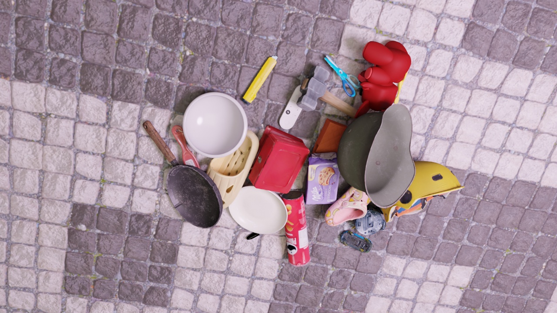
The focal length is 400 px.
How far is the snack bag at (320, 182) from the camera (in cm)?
116.1
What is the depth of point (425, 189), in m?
1.072
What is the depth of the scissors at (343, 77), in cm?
108.7
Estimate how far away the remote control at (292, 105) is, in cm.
113.1
